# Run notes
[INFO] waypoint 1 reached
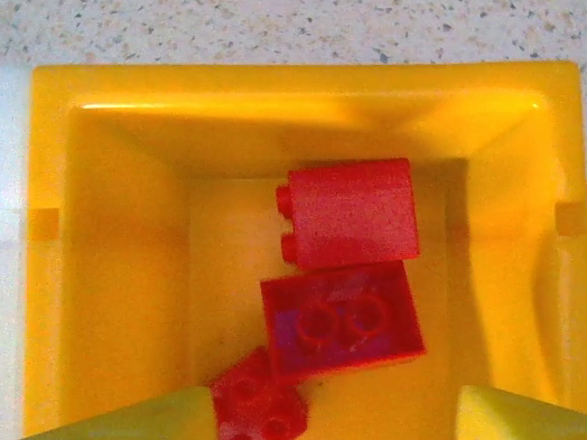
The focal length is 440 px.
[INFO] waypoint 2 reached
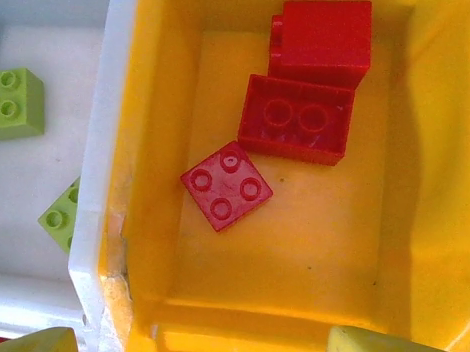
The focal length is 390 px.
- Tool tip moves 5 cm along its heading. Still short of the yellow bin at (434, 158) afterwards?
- Yes
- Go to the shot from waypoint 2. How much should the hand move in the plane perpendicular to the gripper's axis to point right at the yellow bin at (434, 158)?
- Right 8.5 cm, up 2.4 cm
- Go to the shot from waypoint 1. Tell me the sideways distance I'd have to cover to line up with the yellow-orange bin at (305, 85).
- Left 0.7 cm
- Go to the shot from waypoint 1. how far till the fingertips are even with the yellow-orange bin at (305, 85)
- 3.1 cm
